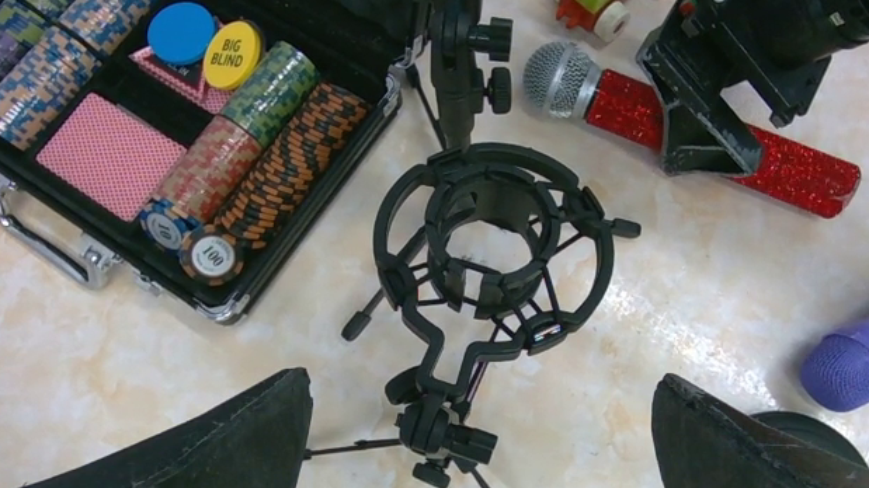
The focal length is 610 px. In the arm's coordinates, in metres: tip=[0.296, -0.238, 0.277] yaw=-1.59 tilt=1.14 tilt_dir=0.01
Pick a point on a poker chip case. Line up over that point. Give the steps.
Poker chip case: pixel (326, 16)
Spot straight below the gripper: (495, 444)
Offset right in the picture ≈ -0.116 m
Offset up in the picture ≈ 0.291 m
Picture right, in the arm's axes = (cos(yaw), sin(yaw)) = (cos(-1.59), sin(-1.59)) = (-0.019, -1.000)
Picture up, in the arm's axes = (-sin(yaw), cos(yaw)) = (1.000, -0.019)
Move = offset right × picture right + offset up × picture up = -0.116 × (-0.019, -1.000) + 0.291 × (1.000, -0.019) = (0.293, 0.110) m
New position = tip + move = (0.296, -0.238) + (0.293, 0.110) = (0.589, -0.128) m
Length of the move = √(0.293² + 0.110²) = 0.313 m
Lined up before moving (within 0.02 m)? 0.313 ≥ 0.02, so no
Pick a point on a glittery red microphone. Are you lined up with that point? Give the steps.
Glittery red microphone: pixel (805, 178)
Spot straight below the gripper: (495, 444)
Offset right in the picture ≈ 0.207 m
Offset up in the picture ≈ 0.170 m
Picture right, in the arm's axes = (cos(yaw), sin(yaw)) = (cos(-1.59), sin(-1.59)) = (-0.019, -1.000)
Picture up, in the arm's axes = (-sin(yaw), cos(yaw)) = (1.000, -0.019)
Move = offset right × picture right + offset up × picture up = 0.207 × (-0.019, -1.000) + 0.170 × (1.000, -0.019) = (0.166, -0.210) m
New position = tip + move = (0.296, -0.238) + (0.166, -0.210) = (0.462, -0.448) m
Length of the move = √(0.166² + (-0.210)²) = 0.268 m
Lined up (within 0.02 m)? 0.268 ≥ 0.02, so no
